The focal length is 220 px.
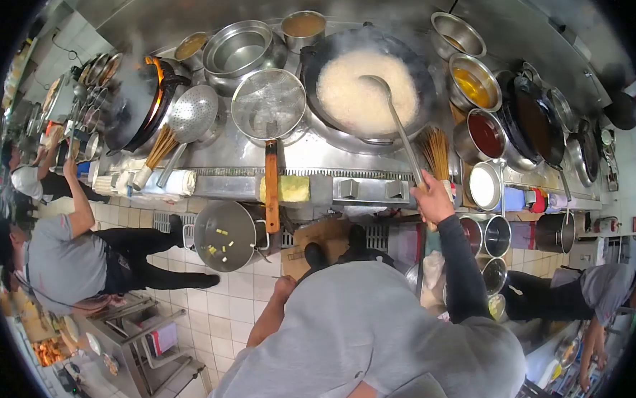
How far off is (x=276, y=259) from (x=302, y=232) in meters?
0.259

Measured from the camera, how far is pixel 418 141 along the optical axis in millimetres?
765

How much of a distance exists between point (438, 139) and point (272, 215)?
623 millimetres

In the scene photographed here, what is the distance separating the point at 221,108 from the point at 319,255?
1.043m

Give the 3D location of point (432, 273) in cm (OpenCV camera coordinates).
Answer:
(38.7, 25.3, 64.3)

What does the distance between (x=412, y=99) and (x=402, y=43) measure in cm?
25.3

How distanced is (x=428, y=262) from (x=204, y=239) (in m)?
0.959

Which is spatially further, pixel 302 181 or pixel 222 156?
pixel 222 156

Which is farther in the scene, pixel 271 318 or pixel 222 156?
pixel 222 156

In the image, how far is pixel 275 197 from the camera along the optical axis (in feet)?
2.071

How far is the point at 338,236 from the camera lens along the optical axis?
55.86 inches

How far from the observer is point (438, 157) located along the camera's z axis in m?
0.681

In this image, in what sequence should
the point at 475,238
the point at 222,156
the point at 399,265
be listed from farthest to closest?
the point at 399,265 → the point at 222,156 → the point at 475,238

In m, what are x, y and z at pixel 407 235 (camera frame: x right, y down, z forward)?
(0.525, 0.213, 1.210)

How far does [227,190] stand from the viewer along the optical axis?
736 mm

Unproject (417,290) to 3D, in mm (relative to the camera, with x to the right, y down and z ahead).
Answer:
(359, 331, 690)

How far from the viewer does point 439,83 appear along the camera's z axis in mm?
778

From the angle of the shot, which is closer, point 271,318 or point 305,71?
point 271,318

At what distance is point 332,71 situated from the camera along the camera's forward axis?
66.9 centimetres

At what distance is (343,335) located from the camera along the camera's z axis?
0.262m

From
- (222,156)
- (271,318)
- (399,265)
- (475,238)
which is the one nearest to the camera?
(271,318)

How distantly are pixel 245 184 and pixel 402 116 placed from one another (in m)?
0.571

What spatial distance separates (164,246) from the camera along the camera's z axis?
54.86 inches
